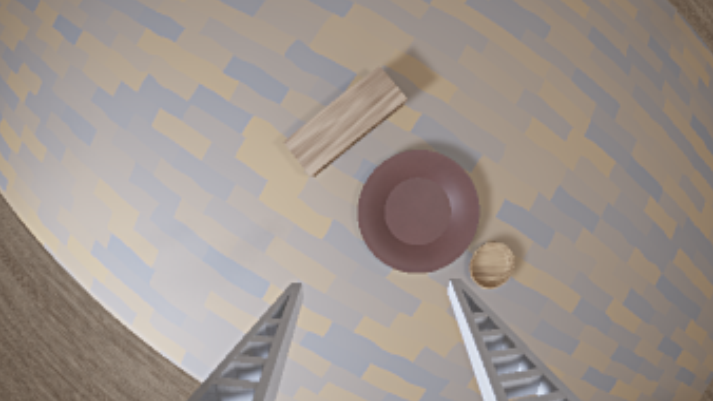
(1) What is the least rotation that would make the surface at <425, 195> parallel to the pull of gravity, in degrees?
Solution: 90
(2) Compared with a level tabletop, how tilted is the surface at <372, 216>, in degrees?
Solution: 24
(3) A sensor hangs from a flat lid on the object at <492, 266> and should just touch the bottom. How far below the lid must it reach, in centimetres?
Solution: 1.2
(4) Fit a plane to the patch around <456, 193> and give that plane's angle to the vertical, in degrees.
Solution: 67
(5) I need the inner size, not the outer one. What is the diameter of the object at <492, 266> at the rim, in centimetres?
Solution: 5.5
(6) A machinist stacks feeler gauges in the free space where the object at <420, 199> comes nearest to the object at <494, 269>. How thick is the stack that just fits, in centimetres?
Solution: 1.2
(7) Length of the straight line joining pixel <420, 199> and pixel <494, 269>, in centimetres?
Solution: 13.0
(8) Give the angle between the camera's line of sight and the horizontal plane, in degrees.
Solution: 87
